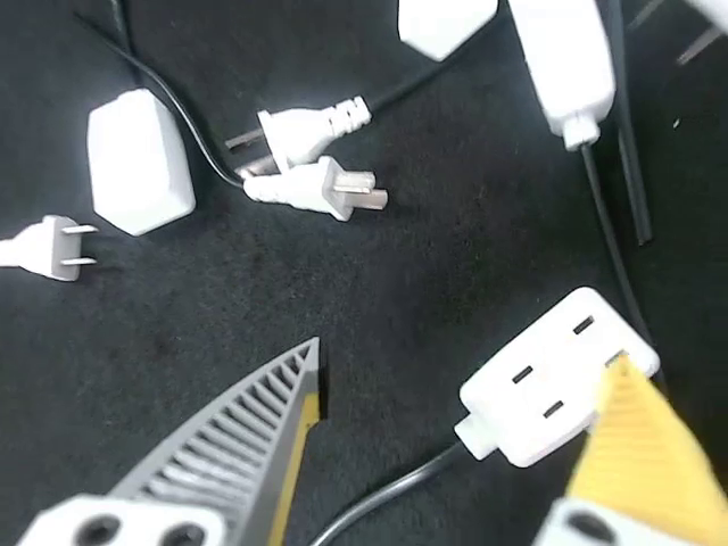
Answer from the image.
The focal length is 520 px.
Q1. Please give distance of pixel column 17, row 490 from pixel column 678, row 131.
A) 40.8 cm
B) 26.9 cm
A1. B) 26.9 cm

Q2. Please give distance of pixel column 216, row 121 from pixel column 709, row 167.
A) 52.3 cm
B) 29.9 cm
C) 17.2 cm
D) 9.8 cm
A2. C) 17.2 cm

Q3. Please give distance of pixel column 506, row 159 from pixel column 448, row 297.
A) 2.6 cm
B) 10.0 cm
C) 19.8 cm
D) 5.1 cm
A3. D) 5.1 cm

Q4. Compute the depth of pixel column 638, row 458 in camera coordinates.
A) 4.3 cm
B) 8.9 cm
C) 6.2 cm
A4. B) 8.9 cm

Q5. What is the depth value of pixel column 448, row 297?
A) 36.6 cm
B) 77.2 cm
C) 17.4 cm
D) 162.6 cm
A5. C) 17.4 cm

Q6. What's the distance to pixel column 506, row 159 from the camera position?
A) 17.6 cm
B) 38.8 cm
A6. A) 17.6 cm

